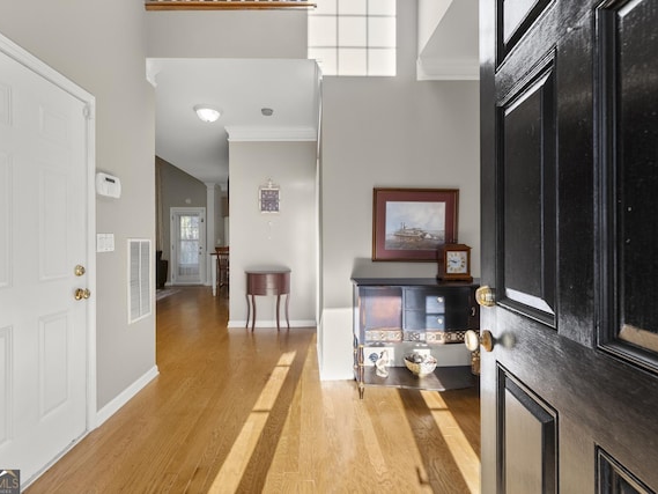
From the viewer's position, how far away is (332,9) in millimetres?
2877

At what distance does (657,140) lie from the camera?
46cm

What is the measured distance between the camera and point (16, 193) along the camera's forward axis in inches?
61.6

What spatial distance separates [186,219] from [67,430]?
26.0ft

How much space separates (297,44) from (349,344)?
8.18 ft

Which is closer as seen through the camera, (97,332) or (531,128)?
(531,128)

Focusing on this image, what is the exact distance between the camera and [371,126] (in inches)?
114

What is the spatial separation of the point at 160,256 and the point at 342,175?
22.3ft

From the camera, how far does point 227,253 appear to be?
24.3 feet

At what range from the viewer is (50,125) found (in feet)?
5.84

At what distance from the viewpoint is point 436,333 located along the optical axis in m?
2.55

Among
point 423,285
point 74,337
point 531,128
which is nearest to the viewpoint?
point 531,128

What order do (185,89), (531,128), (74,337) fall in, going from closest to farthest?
1. (531,128)
2. (74,337)
3. (185,89)

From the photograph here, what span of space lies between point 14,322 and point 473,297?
8.67ft

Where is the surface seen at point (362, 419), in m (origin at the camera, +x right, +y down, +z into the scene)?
(0.21, 1.11, 2.28)

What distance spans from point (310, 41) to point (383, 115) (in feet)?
2.80

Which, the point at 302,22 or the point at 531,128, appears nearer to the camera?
the point at 531,128

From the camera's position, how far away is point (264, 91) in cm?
356

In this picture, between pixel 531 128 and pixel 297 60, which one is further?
pixel 297 60

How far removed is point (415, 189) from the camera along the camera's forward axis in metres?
2.89

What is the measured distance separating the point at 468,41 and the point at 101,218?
2.78m

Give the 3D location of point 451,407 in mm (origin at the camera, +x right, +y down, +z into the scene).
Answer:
(849, 1118, 2497)

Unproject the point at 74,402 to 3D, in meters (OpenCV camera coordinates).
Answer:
(-1.45, 0.88, 1.97)
